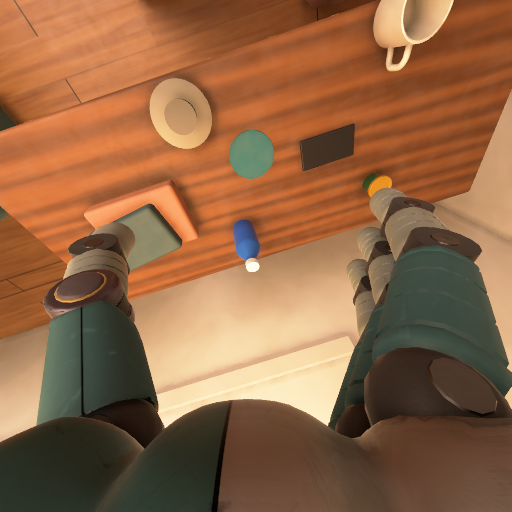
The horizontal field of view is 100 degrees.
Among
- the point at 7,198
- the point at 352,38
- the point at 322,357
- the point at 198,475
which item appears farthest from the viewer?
the point at 322,357

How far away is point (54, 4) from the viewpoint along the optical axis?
0.852 meters

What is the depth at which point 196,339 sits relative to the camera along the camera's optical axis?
1380 millimetres

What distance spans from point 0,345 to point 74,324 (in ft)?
9.241

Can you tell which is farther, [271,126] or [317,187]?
[317,187]

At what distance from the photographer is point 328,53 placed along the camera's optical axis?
43.4 cm

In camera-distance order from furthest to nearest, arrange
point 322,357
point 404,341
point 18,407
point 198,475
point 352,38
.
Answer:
point 18,407, point 322,357, point 352,38, point 404,341, point 198,475

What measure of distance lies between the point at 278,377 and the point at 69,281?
116.6 cm

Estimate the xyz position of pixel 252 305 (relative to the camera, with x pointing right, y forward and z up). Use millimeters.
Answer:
(-24, 1466, -338)

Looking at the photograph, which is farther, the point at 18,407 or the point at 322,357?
the point at 18,407

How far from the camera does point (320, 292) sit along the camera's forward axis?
140.4 centimetres

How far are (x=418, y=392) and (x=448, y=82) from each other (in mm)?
758

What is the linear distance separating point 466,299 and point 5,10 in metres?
1.627

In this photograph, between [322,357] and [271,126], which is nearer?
[271,126]

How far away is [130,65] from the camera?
3.263ft

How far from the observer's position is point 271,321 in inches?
52.67

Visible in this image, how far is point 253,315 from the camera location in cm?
140.4

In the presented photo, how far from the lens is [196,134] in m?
0.460

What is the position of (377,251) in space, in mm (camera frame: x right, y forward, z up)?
(94, 166, 3)

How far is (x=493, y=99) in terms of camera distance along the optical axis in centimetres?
54.7

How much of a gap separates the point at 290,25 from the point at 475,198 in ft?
5.101

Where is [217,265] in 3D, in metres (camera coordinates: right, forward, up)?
(-0.129, 0.720, -0.032)

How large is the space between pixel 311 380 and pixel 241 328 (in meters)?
0.500
